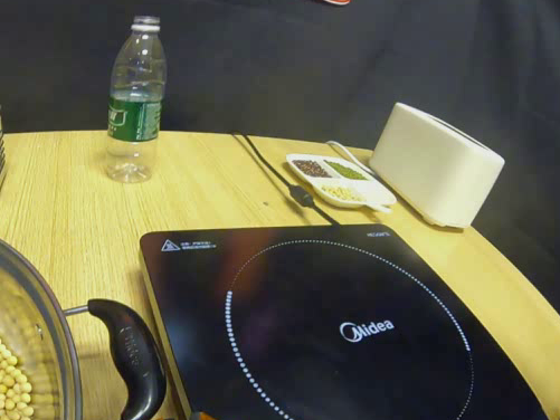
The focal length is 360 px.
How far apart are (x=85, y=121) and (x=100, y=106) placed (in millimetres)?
43

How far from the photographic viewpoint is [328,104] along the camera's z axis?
811mm

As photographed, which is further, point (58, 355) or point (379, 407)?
point (379, 407)

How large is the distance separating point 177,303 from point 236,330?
41 mm

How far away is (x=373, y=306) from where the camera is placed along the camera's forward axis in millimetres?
261

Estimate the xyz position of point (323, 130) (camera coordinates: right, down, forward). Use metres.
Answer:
(0.113, -0.219, 0.852)

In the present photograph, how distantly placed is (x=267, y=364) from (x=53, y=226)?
0.265 m

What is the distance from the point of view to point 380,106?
872mm

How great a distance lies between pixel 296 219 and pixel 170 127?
38.3cm

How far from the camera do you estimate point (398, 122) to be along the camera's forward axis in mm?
606

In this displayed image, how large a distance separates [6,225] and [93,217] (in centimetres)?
9.5

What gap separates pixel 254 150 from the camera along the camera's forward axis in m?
0.628

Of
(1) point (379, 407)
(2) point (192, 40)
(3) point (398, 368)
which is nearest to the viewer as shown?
(1) point (379, 407)

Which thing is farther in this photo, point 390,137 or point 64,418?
point 390,137

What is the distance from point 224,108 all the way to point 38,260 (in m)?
0.543

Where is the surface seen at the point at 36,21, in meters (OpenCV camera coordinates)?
(-0.373, -0.395, 0.430)

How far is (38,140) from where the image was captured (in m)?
0.472

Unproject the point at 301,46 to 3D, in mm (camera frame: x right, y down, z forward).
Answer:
(69, -391, 691)

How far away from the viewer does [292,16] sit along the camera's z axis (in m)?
0.639

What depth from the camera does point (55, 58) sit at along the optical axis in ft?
1.610

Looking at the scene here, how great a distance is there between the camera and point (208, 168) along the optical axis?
521mm

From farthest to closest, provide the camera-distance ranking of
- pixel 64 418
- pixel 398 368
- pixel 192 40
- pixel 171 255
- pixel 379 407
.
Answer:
1. pixel 192 40
2. pixel 171 255
3. pixel 398 368
4. pixel 379 407
5. pixel 64 418

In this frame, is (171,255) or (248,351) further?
(171,255)
